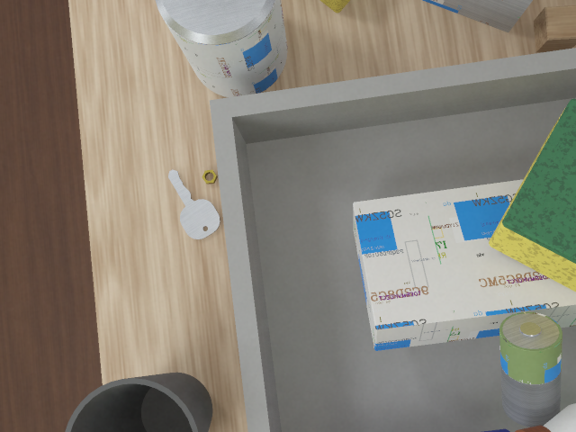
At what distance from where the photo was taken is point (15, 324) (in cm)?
110.6

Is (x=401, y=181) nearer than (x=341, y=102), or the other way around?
(x=341, y=102)

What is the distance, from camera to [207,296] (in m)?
0.435

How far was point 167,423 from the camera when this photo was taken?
1.386ft

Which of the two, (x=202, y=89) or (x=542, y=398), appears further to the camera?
(x=202, y=89)

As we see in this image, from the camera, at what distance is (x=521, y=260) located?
35.5 centimetres

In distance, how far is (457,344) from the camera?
419 mm

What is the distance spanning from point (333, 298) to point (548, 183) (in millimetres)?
166

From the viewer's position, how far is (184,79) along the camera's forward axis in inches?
17.91

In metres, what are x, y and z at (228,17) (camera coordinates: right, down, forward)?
(-0.035, -0.115, 0.343)

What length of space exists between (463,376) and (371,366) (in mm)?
65

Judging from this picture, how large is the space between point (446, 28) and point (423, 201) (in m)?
0.146

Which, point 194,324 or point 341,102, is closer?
point 341,102

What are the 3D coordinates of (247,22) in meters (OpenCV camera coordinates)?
(-0.024, -0.112, 0.342)

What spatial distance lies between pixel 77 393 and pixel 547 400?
0.943 m

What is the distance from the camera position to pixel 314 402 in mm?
419

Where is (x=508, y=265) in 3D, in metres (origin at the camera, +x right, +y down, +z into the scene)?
(0.135, 0.031, 0.364)

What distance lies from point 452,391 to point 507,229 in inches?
5.53

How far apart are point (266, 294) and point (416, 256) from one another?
0.116 m

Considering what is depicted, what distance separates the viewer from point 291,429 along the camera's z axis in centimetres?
41.8

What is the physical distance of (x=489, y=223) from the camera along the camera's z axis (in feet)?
1.248
